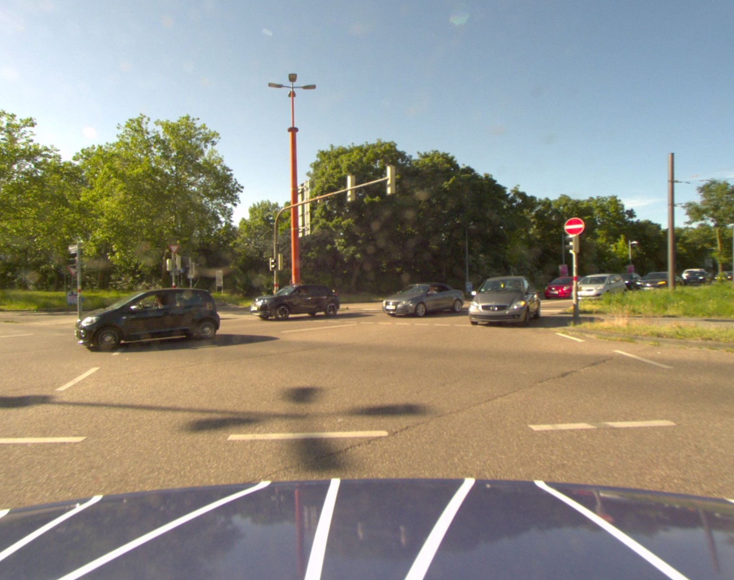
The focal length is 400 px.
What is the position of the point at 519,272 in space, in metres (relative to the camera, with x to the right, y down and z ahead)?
(16.86, -2.05, 46.00)

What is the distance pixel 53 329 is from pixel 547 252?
51.6 metres

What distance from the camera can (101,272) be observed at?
154 feet

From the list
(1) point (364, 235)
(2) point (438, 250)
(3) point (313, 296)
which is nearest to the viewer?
(3) point (313, 296)

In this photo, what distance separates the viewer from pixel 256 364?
7878mm

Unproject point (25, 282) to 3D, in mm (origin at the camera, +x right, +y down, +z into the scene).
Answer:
(-57162, -1185, 61964)

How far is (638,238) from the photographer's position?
2866 inches

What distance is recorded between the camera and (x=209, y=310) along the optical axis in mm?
10745

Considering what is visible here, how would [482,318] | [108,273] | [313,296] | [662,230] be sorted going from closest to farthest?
[482,318] < [313,296] < [108,273] < [662,230]

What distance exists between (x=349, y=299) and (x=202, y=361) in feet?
35.7

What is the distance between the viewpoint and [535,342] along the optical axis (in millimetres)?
10279

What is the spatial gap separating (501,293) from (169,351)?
1043 centimetres

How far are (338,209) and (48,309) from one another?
21.2 meters

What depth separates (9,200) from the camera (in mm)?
25004

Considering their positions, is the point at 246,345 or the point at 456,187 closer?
the point at 246,345

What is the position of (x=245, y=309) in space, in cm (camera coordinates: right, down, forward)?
(-777, 125, 2466)

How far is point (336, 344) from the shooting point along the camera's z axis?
10151 millimetres

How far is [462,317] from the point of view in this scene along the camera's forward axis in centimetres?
1653

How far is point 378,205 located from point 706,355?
73.9ft

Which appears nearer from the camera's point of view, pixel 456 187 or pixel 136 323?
pixel 136 323

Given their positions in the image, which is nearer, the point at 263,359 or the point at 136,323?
the point at 263,359

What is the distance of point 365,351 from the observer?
9.12 metres

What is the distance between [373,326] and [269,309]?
468 centimetres
